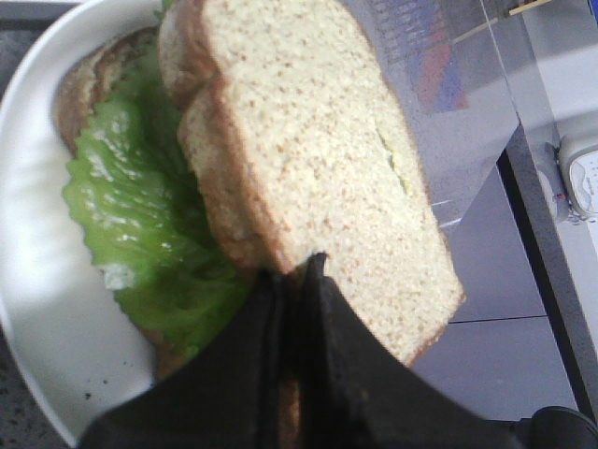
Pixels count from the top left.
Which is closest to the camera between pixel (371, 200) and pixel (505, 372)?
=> Pixel (371, 200)
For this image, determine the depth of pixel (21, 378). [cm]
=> Roughly 12.2cm
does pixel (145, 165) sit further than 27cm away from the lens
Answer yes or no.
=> No
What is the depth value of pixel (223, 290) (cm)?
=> Roughly 13.2cm
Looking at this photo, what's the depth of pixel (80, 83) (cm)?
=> Roughly 13.2cm
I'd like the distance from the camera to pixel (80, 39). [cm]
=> Roughly 14.0cm
